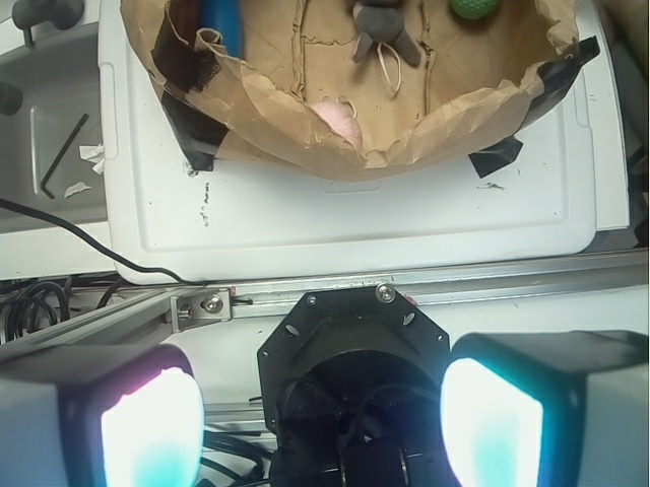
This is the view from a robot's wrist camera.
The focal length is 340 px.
Distance of the metal rail at pixel (406, 290) from the lens? Measure in cm. Leave out the unit.
28.2
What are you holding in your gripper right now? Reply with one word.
Nothing
distance from camera to the surface at (565, 109)? Measure in cm. Leave out the unit.
26.8
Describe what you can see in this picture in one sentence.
Two glowing gripper fingers are in front of a black mount and metal rails, with an open brown paper bag holding a few small objects on a white plastic lid beyond them.
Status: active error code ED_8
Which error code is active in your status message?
The active error code is ED_8.
